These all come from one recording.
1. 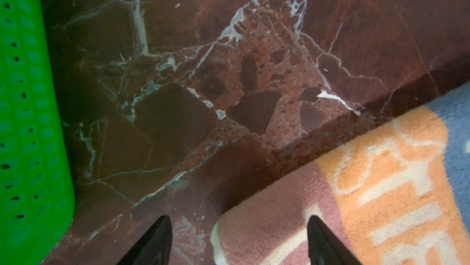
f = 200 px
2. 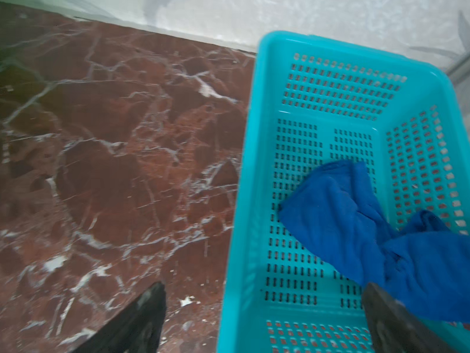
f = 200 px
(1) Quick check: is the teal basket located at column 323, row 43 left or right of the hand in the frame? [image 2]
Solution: Right.
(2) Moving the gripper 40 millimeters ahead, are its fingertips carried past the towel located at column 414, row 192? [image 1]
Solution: Yep.
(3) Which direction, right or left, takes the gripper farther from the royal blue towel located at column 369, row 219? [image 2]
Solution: Left.
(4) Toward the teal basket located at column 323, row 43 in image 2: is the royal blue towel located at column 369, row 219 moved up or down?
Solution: Up.
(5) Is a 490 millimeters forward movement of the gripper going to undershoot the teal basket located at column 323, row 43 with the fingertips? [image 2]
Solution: Nope.
